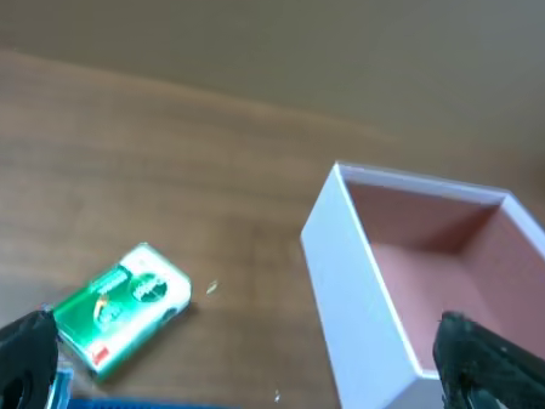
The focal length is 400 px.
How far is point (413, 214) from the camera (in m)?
0.392
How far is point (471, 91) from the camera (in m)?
0.620
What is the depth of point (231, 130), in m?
0.527
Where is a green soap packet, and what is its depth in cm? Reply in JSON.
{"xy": [111, 316], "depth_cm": 25.9}
